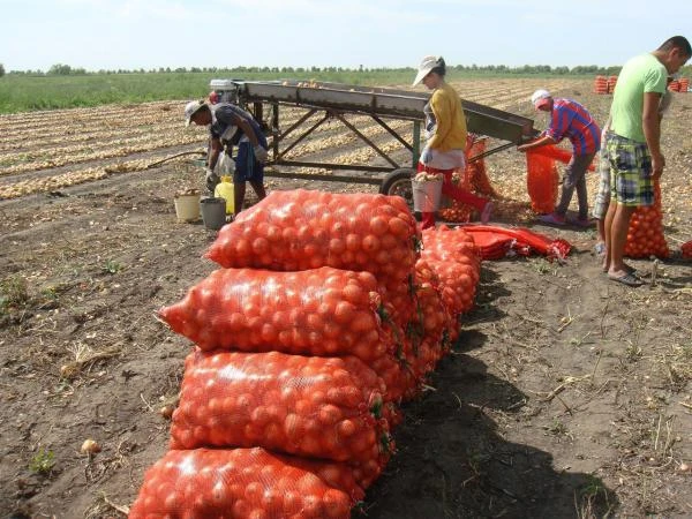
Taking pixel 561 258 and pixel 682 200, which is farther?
pixel 682 200

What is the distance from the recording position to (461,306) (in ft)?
15.7

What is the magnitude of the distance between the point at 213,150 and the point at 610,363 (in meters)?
5.22

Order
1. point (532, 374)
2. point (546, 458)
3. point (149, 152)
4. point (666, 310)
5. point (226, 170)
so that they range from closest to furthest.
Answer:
1. point (546, 458)
2. point (532, 374)
3. point (666, 310)
4. point (226, 170)
5. point (149, 152)

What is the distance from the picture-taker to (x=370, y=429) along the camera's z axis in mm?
2619

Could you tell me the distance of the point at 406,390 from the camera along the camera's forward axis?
3.52 metres

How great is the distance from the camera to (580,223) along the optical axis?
7.61 metres

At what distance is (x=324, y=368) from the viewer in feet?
8.78

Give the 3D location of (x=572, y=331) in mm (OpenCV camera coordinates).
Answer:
(1703, 542, 4820)

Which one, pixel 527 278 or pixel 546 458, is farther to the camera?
pixel 527 278

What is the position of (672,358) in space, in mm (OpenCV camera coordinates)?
(2187, 660, 4289)

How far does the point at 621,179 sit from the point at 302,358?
149 inches

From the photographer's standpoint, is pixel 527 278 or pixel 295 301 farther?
pixel 527 278

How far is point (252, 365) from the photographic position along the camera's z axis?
2.81 metres

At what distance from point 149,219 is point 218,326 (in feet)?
18.8

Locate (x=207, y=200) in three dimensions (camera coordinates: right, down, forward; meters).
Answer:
(-1.61, -0.69, 7.45)

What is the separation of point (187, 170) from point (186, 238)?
4.94m

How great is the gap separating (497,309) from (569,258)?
1.51m

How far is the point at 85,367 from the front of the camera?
171 inches

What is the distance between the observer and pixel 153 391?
13.2ft

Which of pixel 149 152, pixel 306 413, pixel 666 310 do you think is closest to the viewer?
pixel 306 413

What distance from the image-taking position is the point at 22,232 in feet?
25.3

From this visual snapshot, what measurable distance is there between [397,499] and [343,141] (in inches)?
534
